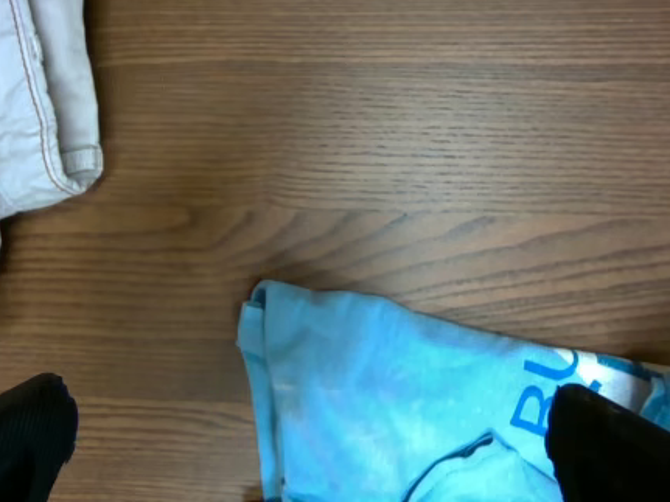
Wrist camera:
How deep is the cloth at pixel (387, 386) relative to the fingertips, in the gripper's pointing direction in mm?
148
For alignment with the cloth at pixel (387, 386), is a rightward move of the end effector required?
Yes
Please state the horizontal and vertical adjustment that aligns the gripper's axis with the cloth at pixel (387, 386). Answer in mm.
right by 45 and down by 139
